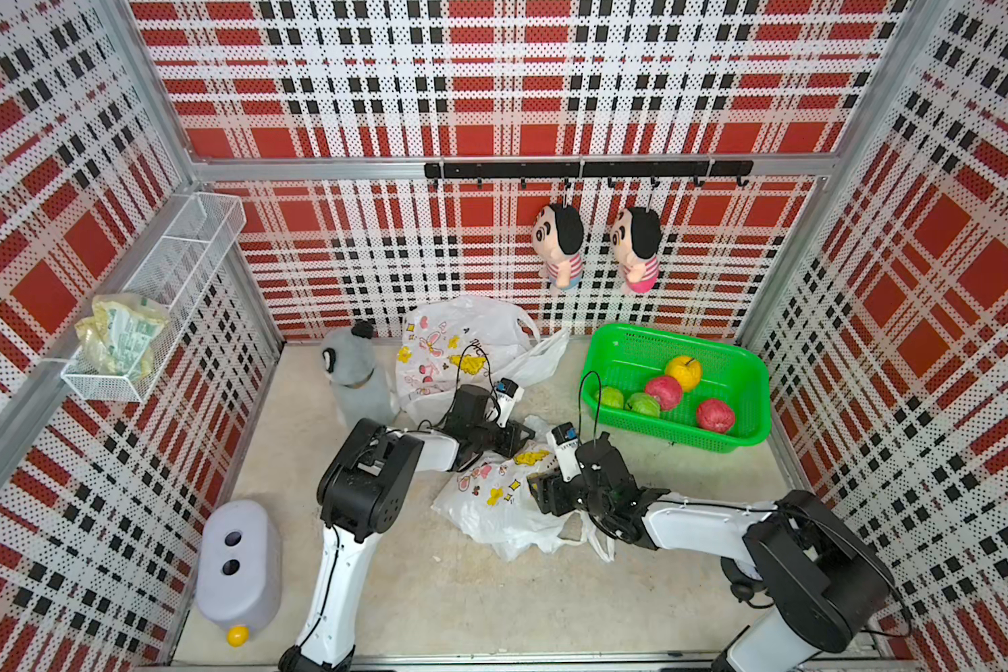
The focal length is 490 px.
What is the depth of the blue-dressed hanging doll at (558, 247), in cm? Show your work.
True size ≈ 16.0 cm
Edge pixels: (558, 204), (558, 290)
Size in the image = 290 - 204 = 86 px
Depth = focal length × true size / size in the image = 490 × 16.0 / 86 = 91.2 cm
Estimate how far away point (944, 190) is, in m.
0.73
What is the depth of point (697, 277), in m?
1.15
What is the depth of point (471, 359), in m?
1.14
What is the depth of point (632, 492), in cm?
73.4
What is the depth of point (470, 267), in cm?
112.8
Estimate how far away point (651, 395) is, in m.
1.05
